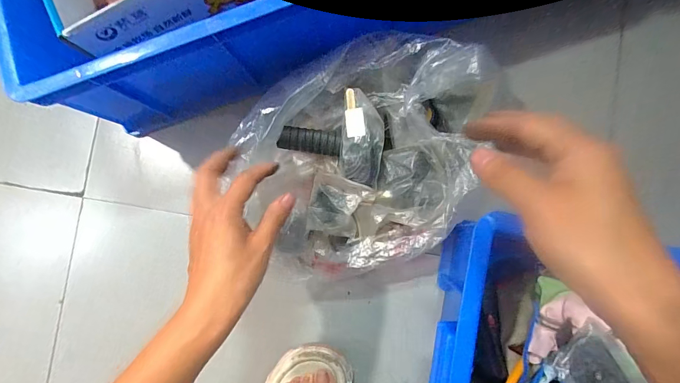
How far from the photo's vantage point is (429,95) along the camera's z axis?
1.132ft

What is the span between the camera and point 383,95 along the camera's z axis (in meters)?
0.373

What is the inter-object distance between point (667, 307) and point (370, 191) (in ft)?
0.812

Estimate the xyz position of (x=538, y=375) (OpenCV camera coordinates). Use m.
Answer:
(0.180, 0.167, 0.330)

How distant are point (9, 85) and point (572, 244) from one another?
416mm

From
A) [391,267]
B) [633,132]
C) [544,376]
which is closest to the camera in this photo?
[544,376]

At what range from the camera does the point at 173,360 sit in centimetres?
23.7

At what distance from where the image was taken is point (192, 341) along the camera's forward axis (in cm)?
24.5

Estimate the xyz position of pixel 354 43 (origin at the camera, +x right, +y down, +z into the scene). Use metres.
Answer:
(0.014, -0.145, 0.356)

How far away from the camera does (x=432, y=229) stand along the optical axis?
34.9 cm

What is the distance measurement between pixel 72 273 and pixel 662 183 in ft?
3.151

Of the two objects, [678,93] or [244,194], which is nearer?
[244,194]

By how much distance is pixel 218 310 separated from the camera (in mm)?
254

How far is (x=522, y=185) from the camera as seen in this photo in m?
0.185

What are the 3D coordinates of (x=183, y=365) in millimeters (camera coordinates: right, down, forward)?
(-103, 115, 239)

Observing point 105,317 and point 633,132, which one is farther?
point 633,132

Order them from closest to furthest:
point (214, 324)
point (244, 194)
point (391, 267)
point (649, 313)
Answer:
point (649, 313) < point (214, 324) < point (244, 194) < point (391, 267)

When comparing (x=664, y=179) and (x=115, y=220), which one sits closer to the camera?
(x=115, y=220)

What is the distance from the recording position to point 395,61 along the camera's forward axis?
13.94 inches

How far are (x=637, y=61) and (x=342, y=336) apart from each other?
0.743 m

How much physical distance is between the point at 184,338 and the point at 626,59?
874 millimetres

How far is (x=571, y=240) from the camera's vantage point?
0.164 m

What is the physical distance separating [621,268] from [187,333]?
248 mm
